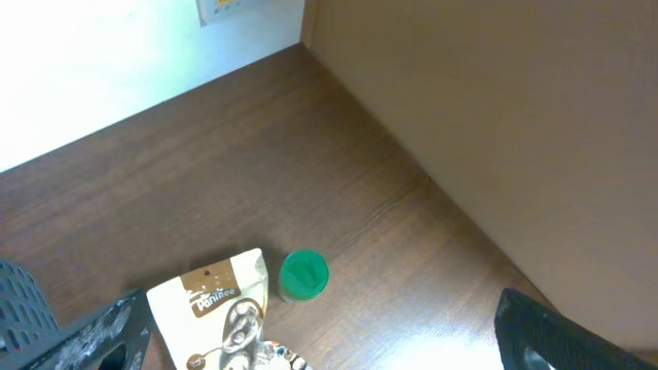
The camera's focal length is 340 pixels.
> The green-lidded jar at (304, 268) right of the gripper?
no
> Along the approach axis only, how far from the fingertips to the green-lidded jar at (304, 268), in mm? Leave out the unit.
293
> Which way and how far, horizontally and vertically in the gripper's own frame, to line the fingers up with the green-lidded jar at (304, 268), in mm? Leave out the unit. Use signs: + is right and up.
[-31, -222]
